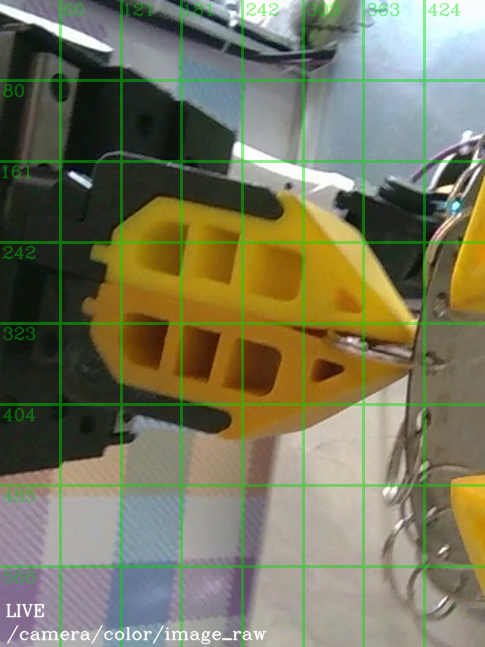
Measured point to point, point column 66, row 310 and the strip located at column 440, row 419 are 8.2 cm apart.
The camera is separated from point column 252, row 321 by 12.2 cm.
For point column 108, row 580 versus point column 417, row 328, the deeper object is point column 108, row 580.
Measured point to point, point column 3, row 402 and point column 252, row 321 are 6.4 cm apart.
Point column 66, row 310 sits 13.3 cm from the camera.
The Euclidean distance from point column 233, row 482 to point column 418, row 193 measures 50.0 cm.
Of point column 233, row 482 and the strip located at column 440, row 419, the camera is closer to the strip located at column 440, row 419.
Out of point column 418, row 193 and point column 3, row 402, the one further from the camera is point column 418, row 193.
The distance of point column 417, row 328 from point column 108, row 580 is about 72.2 cm.
